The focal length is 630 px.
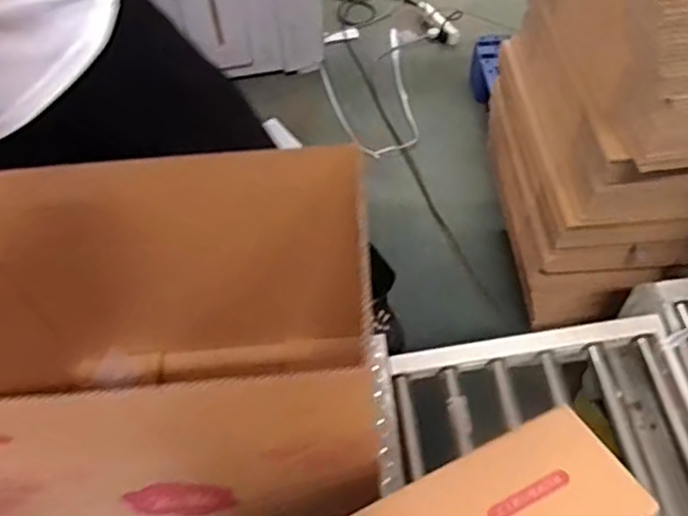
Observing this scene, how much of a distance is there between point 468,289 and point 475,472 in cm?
101.9

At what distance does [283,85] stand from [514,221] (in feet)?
3.30

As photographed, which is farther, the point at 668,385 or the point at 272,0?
the point at 272,0

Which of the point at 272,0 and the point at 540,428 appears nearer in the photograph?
the point at 540,428

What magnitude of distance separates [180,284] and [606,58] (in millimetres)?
701

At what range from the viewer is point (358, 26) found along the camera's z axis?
219.4cm

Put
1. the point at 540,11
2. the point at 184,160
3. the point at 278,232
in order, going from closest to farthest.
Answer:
the point at 184,160
the point at 278,232
the point at 540,11

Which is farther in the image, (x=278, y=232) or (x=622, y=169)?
(x=622, y=169)

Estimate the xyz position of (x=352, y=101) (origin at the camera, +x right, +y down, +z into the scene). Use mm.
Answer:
(34, -500, 2024)

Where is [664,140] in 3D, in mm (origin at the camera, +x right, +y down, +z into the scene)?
(444, -163, 843)

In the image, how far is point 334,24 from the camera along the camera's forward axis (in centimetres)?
223.9

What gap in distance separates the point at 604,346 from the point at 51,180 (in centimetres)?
75.6

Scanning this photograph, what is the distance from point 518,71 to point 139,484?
3.405 feet

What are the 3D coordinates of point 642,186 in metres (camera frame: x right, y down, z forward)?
(0.465, -0.112, 0.952)

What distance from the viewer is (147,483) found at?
67.1cm

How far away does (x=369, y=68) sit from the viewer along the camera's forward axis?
6.949 ft

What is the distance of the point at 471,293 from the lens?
1556 mm

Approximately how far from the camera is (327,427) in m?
0.59

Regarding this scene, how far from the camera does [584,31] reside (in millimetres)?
987

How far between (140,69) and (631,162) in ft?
2.21

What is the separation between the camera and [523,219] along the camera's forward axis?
48.71 inches

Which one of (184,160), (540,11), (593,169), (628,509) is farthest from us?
(540,11)

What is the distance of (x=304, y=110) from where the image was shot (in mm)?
1920
